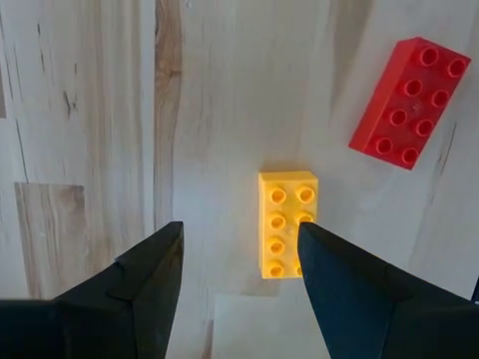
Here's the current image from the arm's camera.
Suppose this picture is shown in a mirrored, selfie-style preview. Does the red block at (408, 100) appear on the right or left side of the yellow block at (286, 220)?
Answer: left
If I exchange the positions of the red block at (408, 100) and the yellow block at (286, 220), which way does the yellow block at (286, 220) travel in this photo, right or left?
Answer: right
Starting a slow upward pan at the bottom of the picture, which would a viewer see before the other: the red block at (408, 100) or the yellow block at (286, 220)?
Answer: the yellow block
